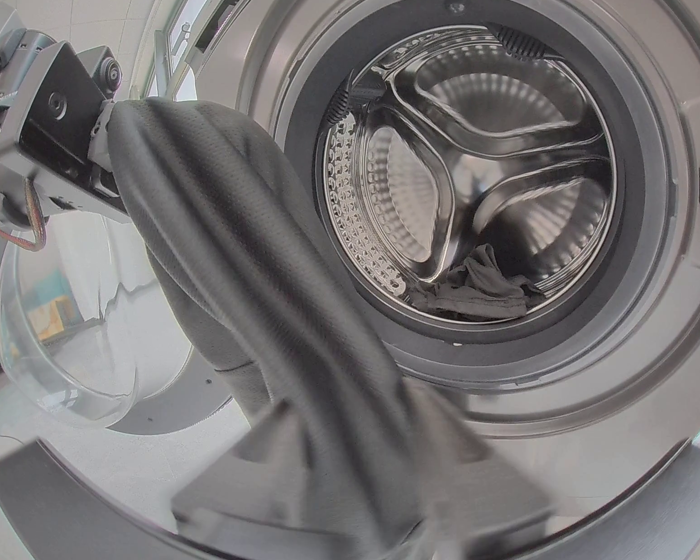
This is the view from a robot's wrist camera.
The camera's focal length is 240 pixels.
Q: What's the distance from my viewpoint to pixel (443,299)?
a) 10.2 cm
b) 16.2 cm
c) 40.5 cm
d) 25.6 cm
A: d)
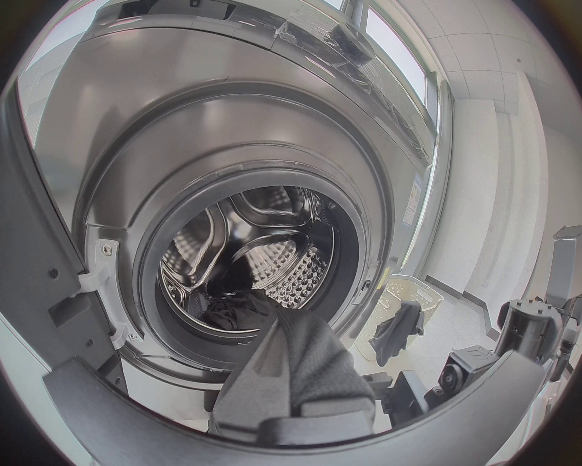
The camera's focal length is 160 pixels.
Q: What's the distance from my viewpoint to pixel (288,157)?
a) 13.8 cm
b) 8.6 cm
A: a)
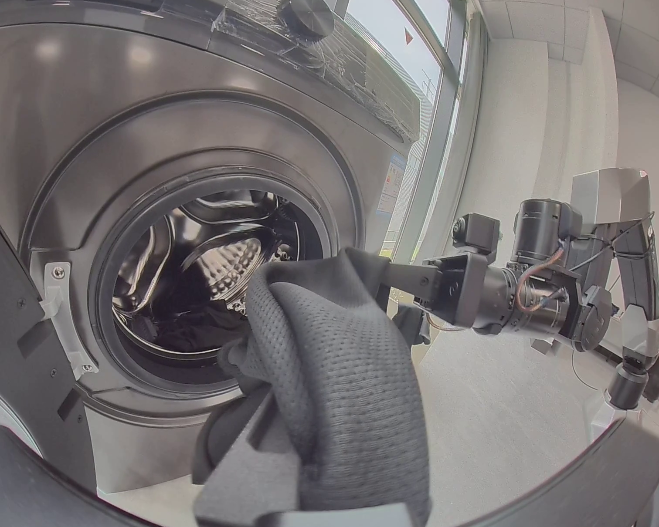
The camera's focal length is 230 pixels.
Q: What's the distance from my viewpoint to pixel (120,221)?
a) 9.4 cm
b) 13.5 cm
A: b)
